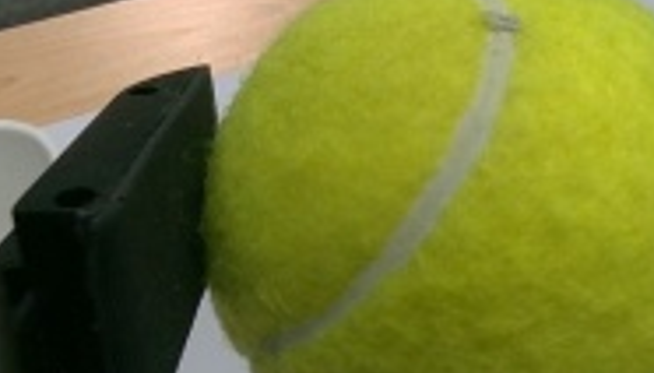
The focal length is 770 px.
nearer to lens (pixel [195, 241] / pixel [399, 75]): pixel [399, 75]
pixel [117, 297] z distance from camera: 3.0 in
direct distance pixel [142, 163]–pixel [564, 167]: 1.7 in
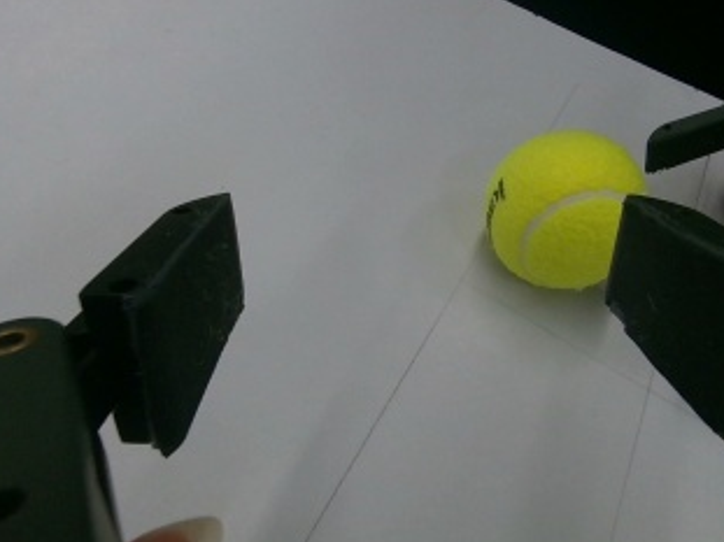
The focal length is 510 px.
nearer to lens (pixel [289, 378] / pixel [562, 331]): pixel [289, 378]
pixel [676, 405] z distance from camera: 8.1 in
direct distance pixel [341, 389]–pixel [289, 378]: 0.8 in
